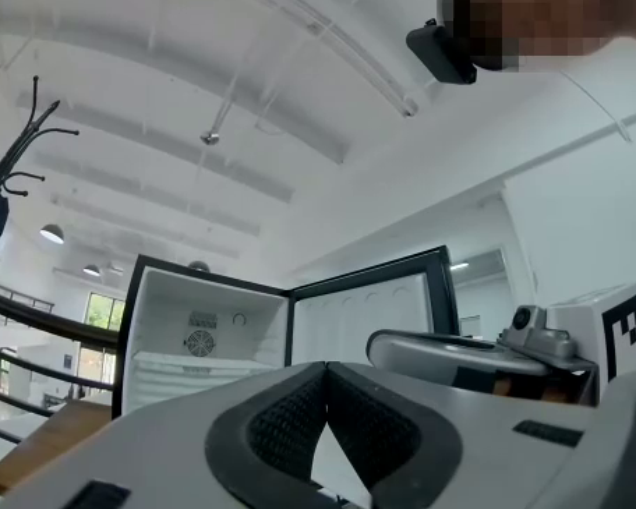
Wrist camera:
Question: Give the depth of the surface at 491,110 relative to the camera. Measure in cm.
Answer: 160.6 cm

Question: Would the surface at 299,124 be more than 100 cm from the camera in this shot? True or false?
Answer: True

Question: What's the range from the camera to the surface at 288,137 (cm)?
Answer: 317.0 cm

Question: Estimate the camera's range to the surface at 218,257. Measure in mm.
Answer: 6088 mm

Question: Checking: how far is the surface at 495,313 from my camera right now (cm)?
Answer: 271.5 cm

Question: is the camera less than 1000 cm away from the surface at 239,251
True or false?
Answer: True

